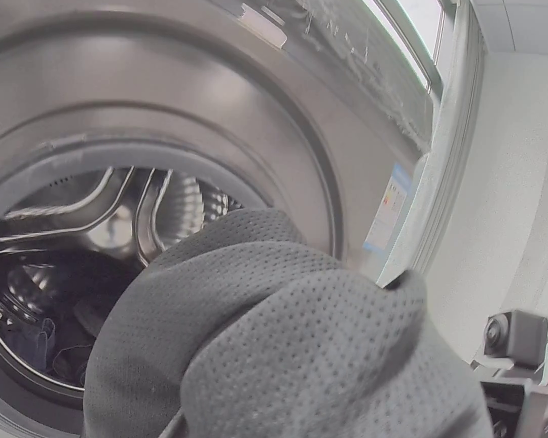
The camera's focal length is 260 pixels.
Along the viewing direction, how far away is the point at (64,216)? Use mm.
about 337 mm
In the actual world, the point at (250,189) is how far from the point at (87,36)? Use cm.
about 14.7 cm
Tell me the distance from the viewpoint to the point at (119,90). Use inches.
about 5.2 in
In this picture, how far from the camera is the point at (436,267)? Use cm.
about 202.4 cm
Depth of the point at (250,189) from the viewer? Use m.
about 0.199 m
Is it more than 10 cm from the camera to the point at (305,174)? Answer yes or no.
yes
